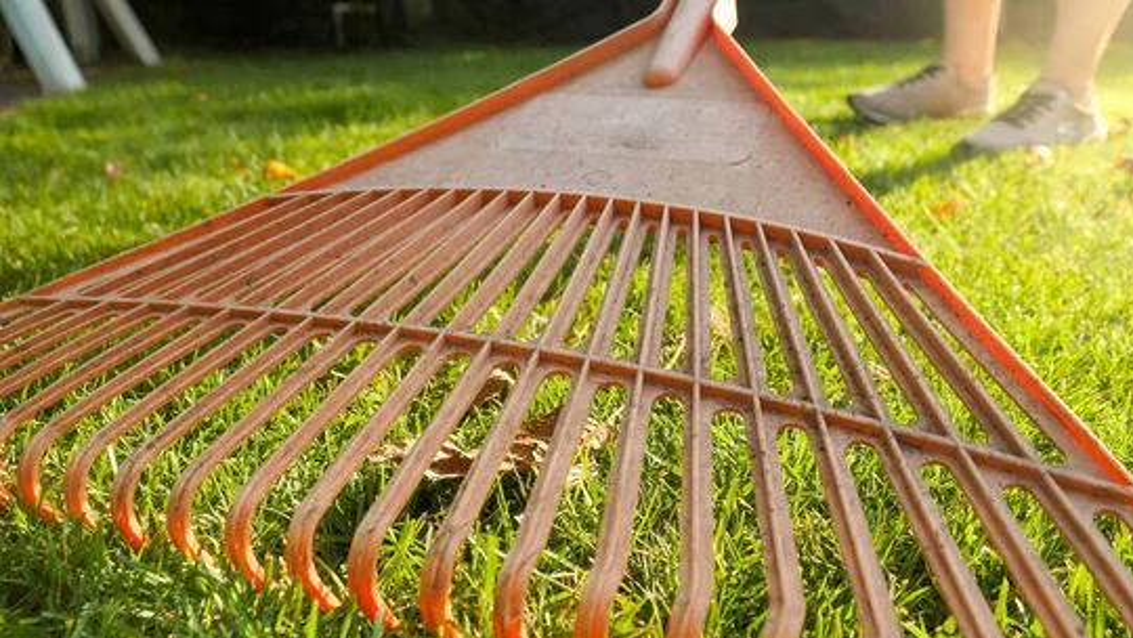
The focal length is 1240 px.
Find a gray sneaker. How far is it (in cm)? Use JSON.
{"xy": [924, 97], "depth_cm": 221.7}
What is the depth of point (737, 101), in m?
1.187
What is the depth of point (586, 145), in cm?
117.9
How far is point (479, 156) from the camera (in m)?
1.194
